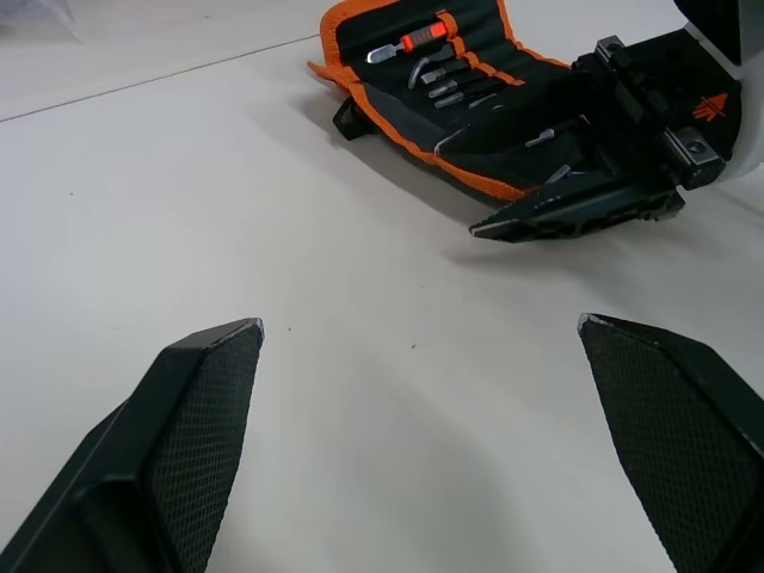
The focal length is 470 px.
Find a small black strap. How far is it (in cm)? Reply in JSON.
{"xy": [351, 119], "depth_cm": 24.7}
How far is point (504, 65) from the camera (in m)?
0.284
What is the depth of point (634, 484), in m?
0.082
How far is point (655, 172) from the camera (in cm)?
17.7
